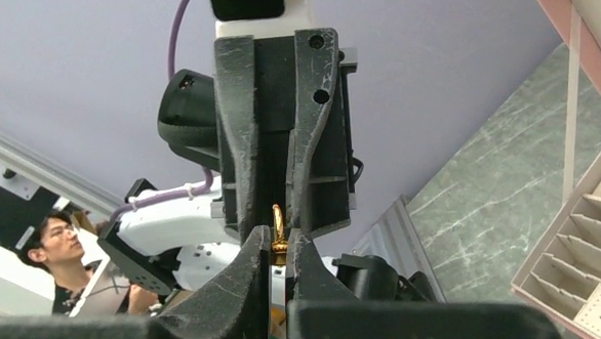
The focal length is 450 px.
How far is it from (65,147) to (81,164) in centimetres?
3.7

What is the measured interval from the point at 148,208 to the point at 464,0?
1.724 ft

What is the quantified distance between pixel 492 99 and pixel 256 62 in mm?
588

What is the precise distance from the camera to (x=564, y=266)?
359 millimetres

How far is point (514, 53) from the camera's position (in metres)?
0.682

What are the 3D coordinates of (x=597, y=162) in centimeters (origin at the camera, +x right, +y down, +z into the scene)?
(25.5, -0.6, 37.8)

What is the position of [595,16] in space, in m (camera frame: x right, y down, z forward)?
(0.226, -0.117, 0.339)

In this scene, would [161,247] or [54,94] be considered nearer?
[161,247]

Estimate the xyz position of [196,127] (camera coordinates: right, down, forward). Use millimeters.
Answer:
(-73, -30, 315)

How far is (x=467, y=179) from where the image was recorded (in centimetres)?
66.6

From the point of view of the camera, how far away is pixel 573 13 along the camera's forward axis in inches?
13.67

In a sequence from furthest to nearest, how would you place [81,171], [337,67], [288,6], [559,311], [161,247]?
[81,171] > [161,247] > [559,311] > [288,6] > [337,67]

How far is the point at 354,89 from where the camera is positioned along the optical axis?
0.708 m

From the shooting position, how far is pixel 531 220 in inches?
20.29

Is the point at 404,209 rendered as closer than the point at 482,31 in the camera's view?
No

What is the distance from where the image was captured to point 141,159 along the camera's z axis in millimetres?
751

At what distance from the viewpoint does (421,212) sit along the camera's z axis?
723 millimetres

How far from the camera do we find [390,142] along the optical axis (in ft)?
2.446

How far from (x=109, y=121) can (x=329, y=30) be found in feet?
1.947

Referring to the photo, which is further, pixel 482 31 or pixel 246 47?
pixel 482 31

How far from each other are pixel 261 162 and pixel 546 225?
41.7 cm

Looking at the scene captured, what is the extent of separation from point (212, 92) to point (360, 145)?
1.516 ft

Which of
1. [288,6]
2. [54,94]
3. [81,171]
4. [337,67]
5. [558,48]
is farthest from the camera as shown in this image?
[81,171]
